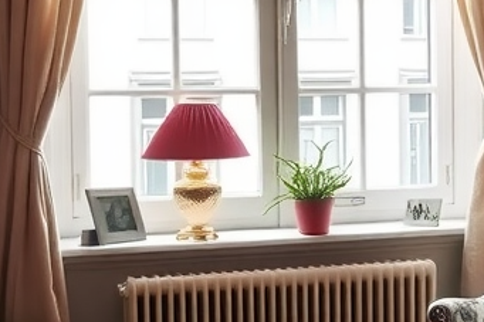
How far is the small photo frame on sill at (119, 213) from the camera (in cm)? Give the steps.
Edges: (109, 188), (123, 243)
True size: about 20.1 cm
Apparent size = sqrt((123 - 109)^2 + (243 - 188)^2) = 57 px
Focal length: about 1250 px
Distance from the camera = focal length * true size / apparent size = 1250 * 20.1 / 57 = 440.8 cm
